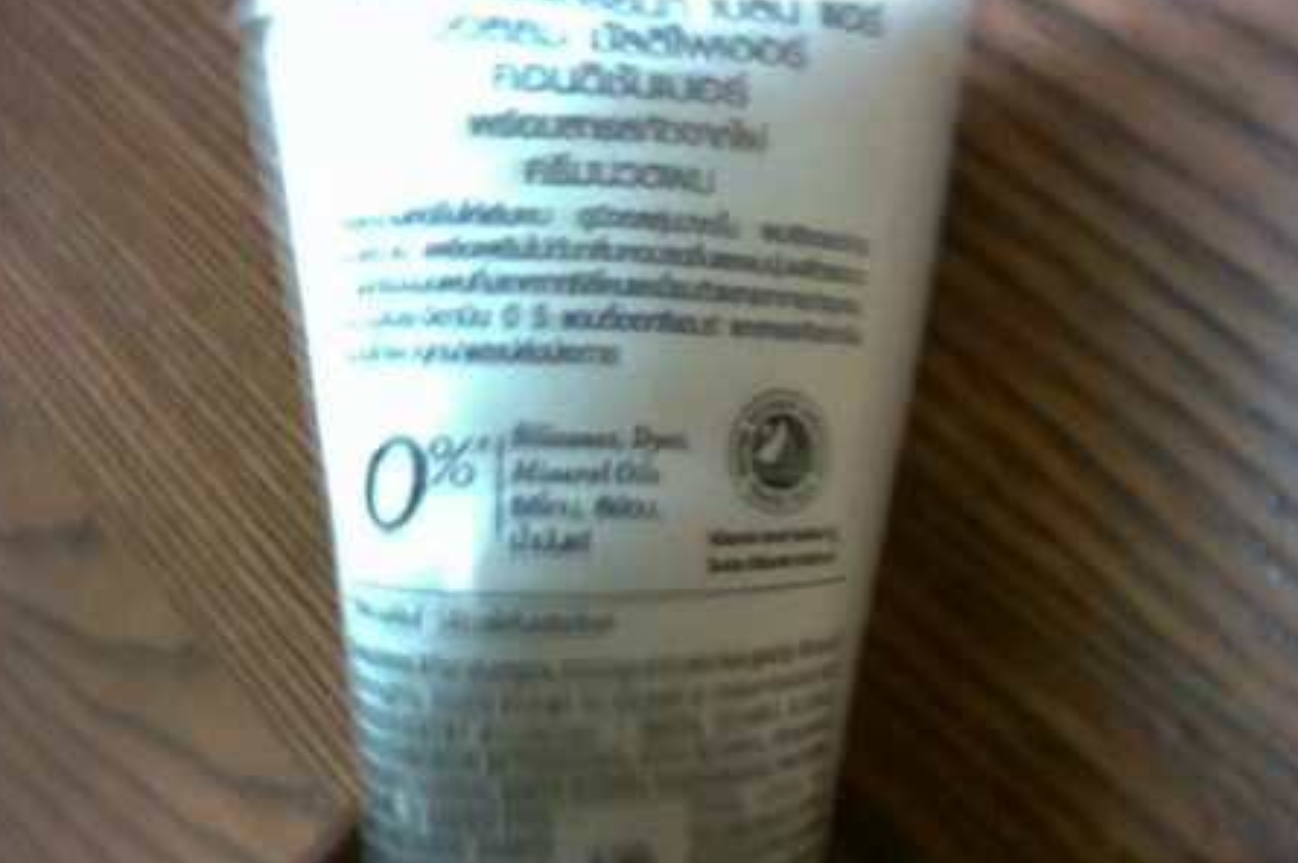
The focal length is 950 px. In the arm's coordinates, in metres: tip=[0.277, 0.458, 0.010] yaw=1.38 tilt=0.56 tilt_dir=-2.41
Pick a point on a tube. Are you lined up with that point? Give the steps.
Tube: pixel (608, 126)
Where the gripper would land: (675, 737)
Gap right in the picture: about 0.014 m (as if seen from straight overhead; perspective puts the point's pixel left of the landing spot)
Gap up in the picture: about 0.058 m
Picture right, in the arm's axes = (cos(yaw), sin(yaw)) = (cos(1.38), sin(1.38)) = (0.190, 0.982)
Picture up, in the arm's axes = (-sin(yaw), cos(yaw)) = (-0.982, 0.190)
Move = gap right * picture right + gap up * picture up = 0.014 * (0.190, 0.982) + 0.058 * (-0.982, 0.190) = (-0.054, 0.025) m
New position = tip + move = (0.277, 0.458) + (-0.054, 0.025) = (0.223, 0.483) m
Distance to move = sqrt((-0.054)^2 + 0.025^2) = 0.060 m
Lined up (within 0.02 m)? 0.060 >= 0.02, so no
